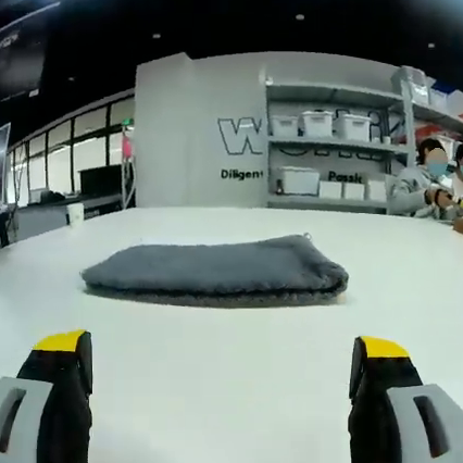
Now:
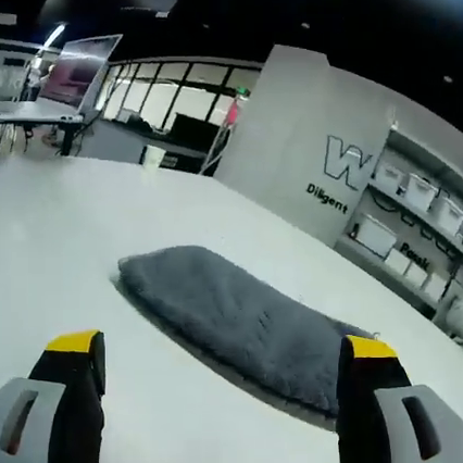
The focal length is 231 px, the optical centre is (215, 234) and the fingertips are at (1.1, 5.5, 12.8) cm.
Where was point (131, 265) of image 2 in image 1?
[89, 270]
